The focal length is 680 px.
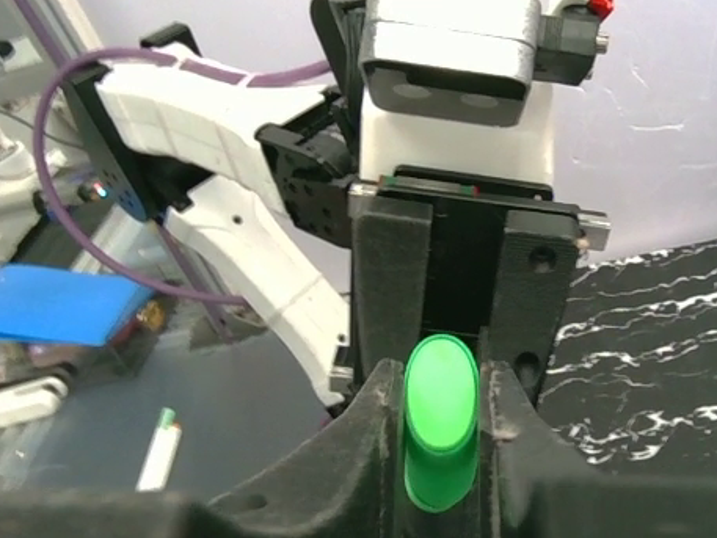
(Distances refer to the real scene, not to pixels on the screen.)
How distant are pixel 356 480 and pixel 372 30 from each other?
0.378 feet

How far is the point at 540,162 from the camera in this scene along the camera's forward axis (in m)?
0.198

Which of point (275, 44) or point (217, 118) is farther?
point (275, 44)

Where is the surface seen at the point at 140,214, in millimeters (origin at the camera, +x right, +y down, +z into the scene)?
(-154, -39, 528)

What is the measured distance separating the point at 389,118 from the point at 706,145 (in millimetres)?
639

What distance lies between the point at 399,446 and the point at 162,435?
2.386 ft

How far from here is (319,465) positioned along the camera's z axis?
8.7cm

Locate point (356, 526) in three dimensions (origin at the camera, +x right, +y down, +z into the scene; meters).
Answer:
(0.000, 0.027, 0.072)

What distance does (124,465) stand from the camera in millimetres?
782

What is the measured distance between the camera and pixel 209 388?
0.836 metres

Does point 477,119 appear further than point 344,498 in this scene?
Yes

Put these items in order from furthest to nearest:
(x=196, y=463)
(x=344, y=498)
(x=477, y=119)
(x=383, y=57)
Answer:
(x=196, y=463) → (x=477, y=119) → (x=383, y=57) → (x=344, y=498)

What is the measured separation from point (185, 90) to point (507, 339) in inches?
11.82

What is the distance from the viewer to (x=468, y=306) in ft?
0.690

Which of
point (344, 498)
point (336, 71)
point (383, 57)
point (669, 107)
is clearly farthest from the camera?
point (669, 107)

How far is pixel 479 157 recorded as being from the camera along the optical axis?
0.200 metres

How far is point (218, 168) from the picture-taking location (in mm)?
423

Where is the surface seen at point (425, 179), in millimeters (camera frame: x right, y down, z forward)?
(21, -26, 203)

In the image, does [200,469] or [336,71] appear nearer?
[336,71]

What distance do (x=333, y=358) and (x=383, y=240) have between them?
34.8 centimetres

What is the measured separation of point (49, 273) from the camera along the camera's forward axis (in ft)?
3.269

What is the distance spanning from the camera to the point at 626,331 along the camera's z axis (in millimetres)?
679

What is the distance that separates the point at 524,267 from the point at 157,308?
836 mm
